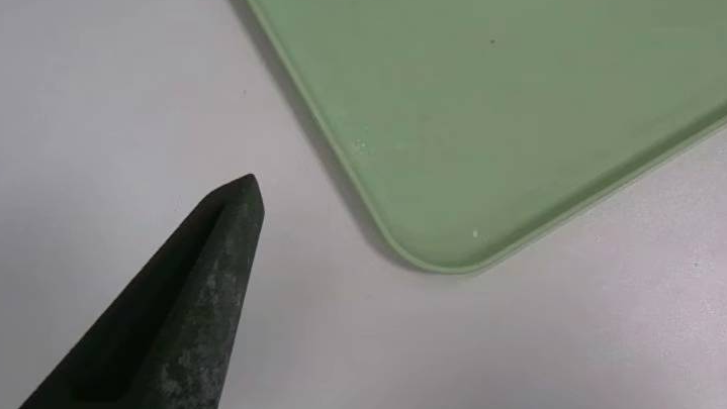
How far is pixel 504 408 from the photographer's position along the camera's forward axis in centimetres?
28.0

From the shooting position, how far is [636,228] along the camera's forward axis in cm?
28.7

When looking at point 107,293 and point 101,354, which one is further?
point 107,293

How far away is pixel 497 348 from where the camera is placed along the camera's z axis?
0.930 ft

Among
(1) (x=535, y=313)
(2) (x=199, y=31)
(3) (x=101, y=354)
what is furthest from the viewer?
(2) (x=199, y=31)

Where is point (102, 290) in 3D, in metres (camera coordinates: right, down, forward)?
(-0.109, 0.037, 0.293)

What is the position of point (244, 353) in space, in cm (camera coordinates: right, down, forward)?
(-5.0, 6.4, 28.7)

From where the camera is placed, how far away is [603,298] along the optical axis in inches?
11.18

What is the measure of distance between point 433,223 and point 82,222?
0.15 meters

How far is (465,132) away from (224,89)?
109mm

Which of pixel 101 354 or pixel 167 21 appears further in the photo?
pixel 167 21

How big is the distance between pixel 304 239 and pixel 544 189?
4.32 inches

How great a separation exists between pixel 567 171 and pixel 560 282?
51 millimetres

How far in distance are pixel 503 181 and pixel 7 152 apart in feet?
0.70

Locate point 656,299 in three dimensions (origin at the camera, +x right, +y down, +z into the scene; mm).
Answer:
(135, 44, 283)

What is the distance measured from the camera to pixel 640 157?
0.29m

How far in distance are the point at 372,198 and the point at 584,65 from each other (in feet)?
0.39

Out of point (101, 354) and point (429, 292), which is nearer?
point (101, 354)

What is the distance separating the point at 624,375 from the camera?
280mm

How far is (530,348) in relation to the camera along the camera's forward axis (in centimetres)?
28.3

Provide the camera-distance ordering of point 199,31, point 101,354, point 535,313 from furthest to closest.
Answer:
point 199,31 → point 535,313 → point 101,354

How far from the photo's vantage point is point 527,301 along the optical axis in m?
0.28

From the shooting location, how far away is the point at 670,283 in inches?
11.17
